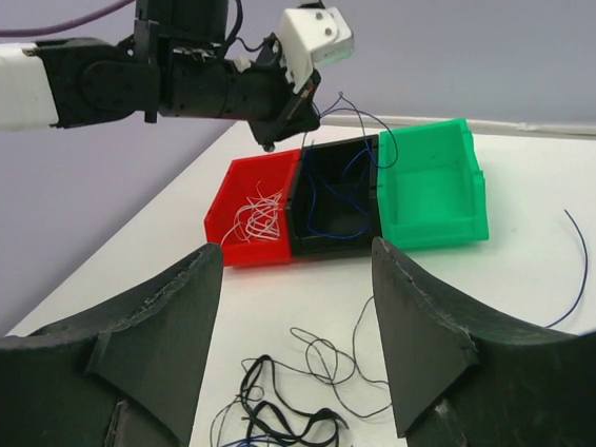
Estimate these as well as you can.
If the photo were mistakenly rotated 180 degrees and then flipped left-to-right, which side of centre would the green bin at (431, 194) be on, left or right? right
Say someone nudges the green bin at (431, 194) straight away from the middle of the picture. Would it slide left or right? right
